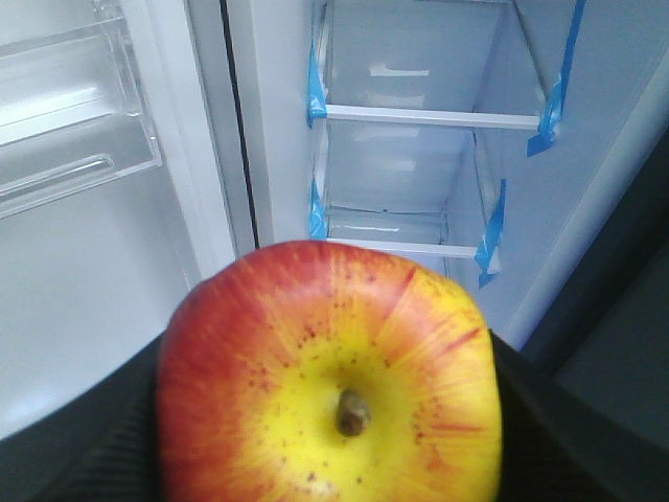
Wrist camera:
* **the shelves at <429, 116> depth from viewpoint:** 59.6 centimeters.
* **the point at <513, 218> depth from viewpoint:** 72.7 centimeters.
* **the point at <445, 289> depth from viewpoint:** 9.6 centimeters.
